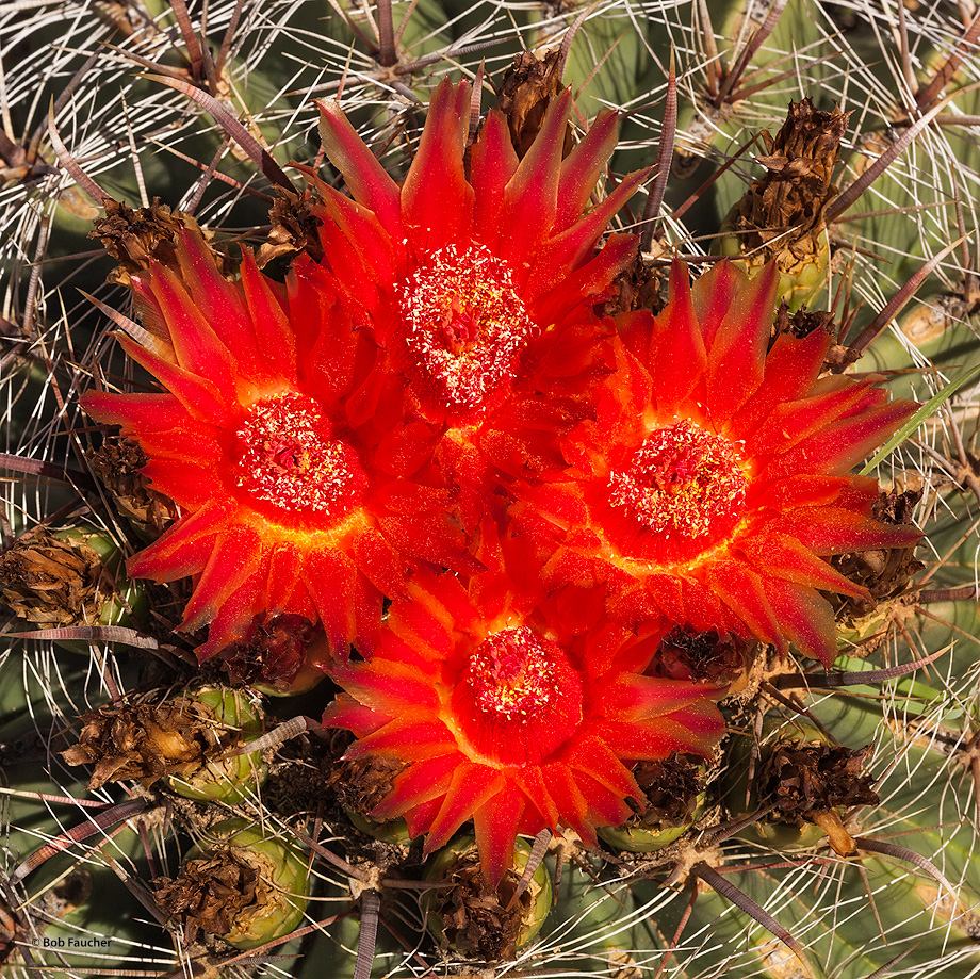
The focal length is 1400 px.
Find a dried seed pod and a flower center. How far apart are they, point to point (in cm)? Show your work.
Dried seed pod: at (789, 202), depth: about 20.2 cm
Flower center: at (466, 324), depth: about 18.5 cm
Offset in the image plane: about 5.0 cm
Depth offset = 20.2 - 18.5 = 1.7 cm
Total distance = sqrt(offset in the image plane^2 + depth offset^2) = sqrt(5.0^2 + 1.7^2) = 5.3 cm
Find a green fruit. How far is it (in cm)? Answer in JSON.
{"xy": [272, 881], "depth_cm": 20.1}
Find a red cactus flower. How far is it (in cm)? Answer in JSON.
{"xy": [271, 454], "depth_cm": 19.0}
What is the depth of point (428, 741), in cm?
18.9
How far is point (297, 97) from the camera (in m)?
0.225
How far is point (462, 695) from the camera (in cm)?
19.8
